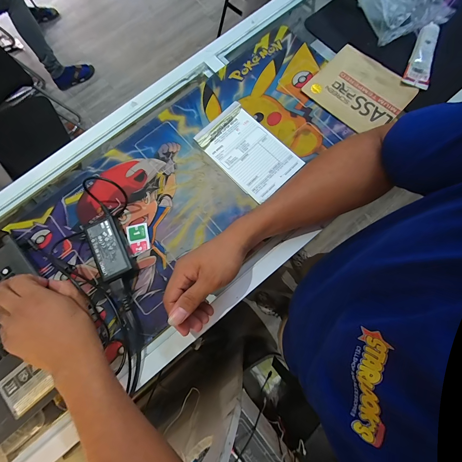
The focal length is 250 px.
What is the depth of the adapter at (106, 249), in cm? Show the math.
Endpoints: (98, 221), (120, 277)
Physical size ≈ 9.3 cm
Apparent size = √((120 − 98)² + (277 − 221)²) = 60 px
Depth = focal length × physical size / apparent size = 250 × 9.3 / 60 = 38.8 cm
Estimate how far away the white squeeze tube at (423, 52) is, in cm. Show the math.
Endpoints: (435, 23), (413, 86)
Physical size ≈ 12.1 cm
Apparent size = √((435 − 413)² + (86 − 23)²) = 67 px
Depth = focal length × physical size / apparent size = 250 × 12.1 / 67 = 45.1 cm
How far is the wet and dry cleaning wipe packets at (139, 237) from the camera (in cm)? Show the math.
Endpoints: (131, 225), (137, 256)
Physical size ≈ 5.0 cm
Apparent size = √((137 − 131)² + (256 − 225)²) = 32 px
Depth = focal length × physical size / apparent size = 250 × 5.0 / 32 = 39.1 cm
